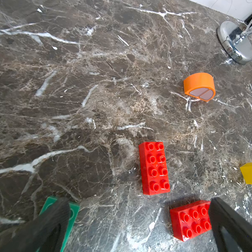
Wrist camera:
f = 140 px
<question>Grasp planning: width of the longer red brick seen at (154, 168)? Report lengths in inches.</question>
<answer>Around 1.4 inches, I'd say.</answer>
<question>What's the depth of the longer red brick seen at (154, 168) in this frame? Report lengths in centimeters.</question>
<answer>18.9 centimeters or so.</answer>
